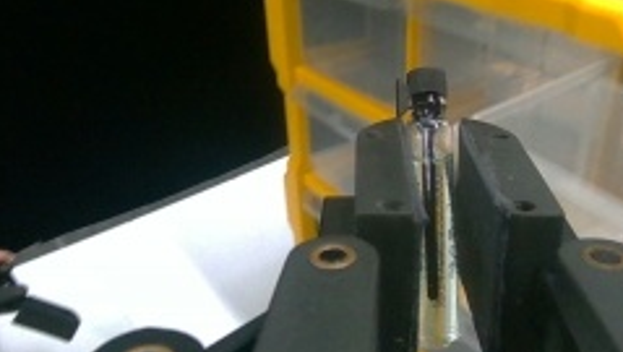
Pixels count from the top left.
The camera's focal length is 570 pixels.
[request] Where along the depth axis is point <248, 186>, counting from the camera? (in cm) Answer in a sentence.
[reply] The camera is separated from point <248, 186> by 67.4 cm.
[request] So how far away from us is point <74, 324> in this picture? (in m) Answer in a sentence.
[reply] The range from the camera to point <74, 324> is 0.435 m.
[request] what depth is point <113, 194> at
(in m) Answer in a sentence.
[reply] The range from the camera to point <113, 194> is 1.318 m.
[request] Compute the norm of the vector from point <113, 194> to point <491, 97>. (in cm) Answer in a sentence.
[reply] Going straight from point <113, 194> to point <491, 97> covers 117.0 cm.
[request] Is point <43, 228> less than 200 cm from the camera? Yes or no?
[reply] yes
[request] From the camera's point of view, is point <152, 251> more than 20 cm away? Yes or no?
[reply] yes
